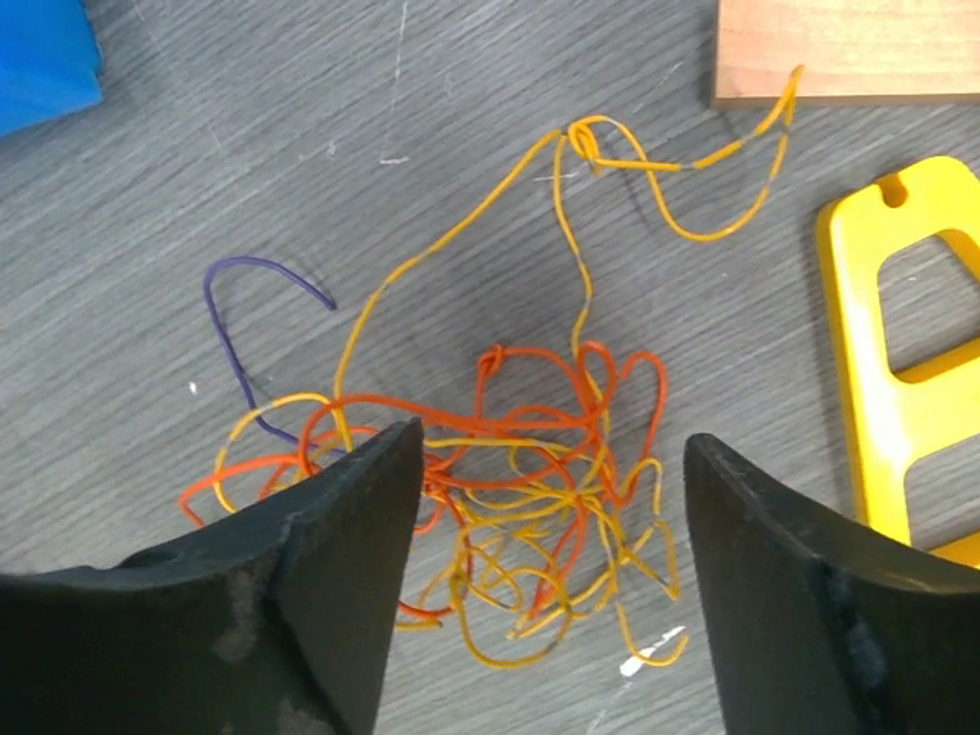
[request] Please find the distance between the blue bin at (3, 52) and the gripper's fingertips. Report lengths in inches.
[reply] 5.9 in
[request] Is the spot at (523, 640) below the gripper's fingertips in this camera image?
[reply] yes
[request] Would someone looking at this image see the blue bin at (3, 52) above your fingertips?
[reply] yes
